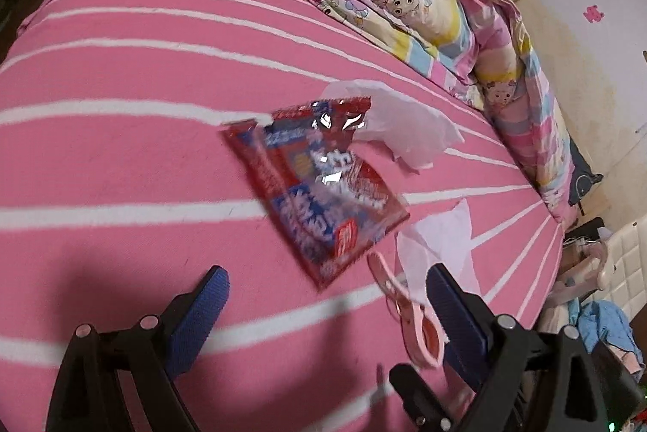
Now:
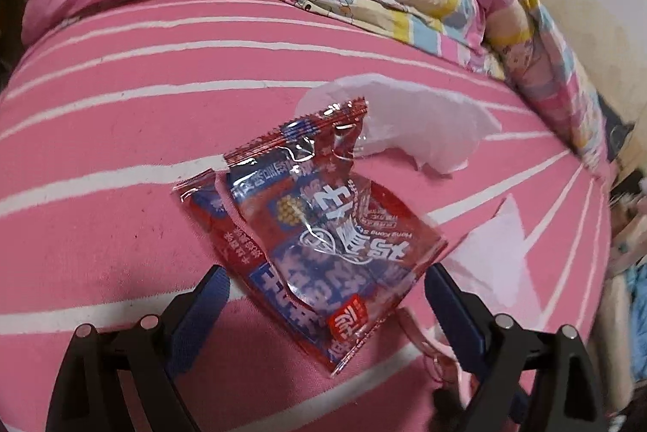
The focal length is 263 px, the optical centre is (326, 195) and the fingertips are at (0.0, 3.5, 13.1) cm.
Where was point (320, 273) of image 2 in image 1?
[320, 211]
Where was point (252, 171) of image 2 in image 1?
[282, 129]
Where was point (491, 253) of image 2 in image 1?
[442, 235]
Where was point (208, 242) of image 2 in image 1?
[243, 171]
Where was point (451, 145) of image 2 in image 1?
[423, 147]
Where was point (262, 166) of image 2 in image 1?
[290, 128]
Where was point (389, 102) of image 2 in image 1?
[386, 104]
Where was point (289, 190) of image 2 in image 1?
[304, 150]
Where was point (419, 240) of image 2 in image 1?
[390, 208]
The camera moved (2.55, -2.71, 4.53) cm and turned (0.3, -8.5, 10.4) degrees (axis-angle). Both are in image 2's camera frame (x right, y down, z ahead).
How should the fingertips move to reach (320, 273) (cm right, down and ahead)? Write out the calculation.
In image 1: (320, 211)
Lens distortion: small
With the camera's turn undone = (320, 211) rotated by (-0.3, 8.5, -10.4) degrees = (362, 210)
Disparity in y = 210 - 273 = -63 px
Pixels from centre = 210 - 195 = 15 px
Depth = (focal length * move down - pixels from centre * move ahead) / disparity = (263 * (-2.71) - 15 * 4.53) / (-63) = (-712.73 - 67.95) / (-63) = -780.68 / (-63) = 12.4 cm
Right of the camera = (x - centre x) * depth / focal length = (320 - 326) * 12.4 / 263 = -0.3 cm
Down from the camera = (y - centre y) * depth / focal length = (273 - 195) * 12.4 / 263 = 3.7 cm
From the fingertips = (right, down, depth) - fingertips = (-0.3, 3.7, 12.4) - (0.0, 3.5, 13.1) = (-0.3, 0.2, -0.7) cm
Between the fingers? yes
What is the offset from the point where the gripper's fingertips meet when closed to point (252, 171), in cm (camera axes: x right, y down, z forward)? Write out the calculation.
In image 1: (282, 129)
Lens distortion: small
With the camera's turn undone = (282, 129) rotated by (-0.3, 8.5, -10.4) degrees = (310, 137)
Disparity in x = 310 - 252 = 58 px
Pixels from centre = 310 - 326 = -16 px
Depth = (focal length * move right - pixels from centre * move ahead) / disparity = (263 * 2.55 - (-16) * 4.53) / 58 = (670.65 - (-72.48)) / 58 = 743.13 / 58 = 12.8 cm
Right of the camera = (x - centre x) * depth / focal length = (252 - 326) * 12.8 / 263 = -3.6 cm
Down from the camera = (y - centre y) * depth / focal length = (171 - 195) * 12.8 / 263 = -1.2 cm
From the fingertips = (right, down, depth) - fingertips = (-3.6, -1.2, 12.8) - (0.0, 3.5, 13.1) = (-3.6, -4.7, -0.3) cm
Between the fingers? no
